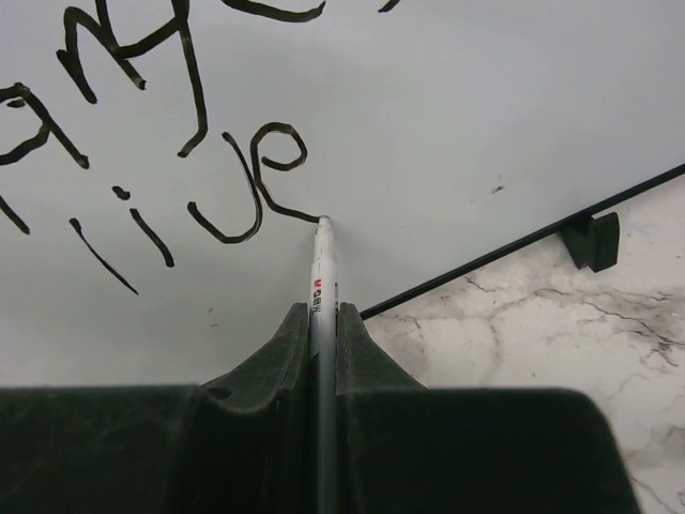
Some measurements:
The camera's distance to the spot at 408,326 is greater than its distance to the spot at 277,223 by 5.7 cm.
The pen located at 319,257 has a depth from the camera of 16.1 cm.
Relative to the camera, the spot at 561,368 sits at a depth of 22.7 cm.
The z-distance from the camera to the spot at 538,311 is 23.2 cm.
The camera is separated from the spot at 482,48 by 15.8 cm.
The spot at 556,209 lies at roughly 21.0 cm from the camera.
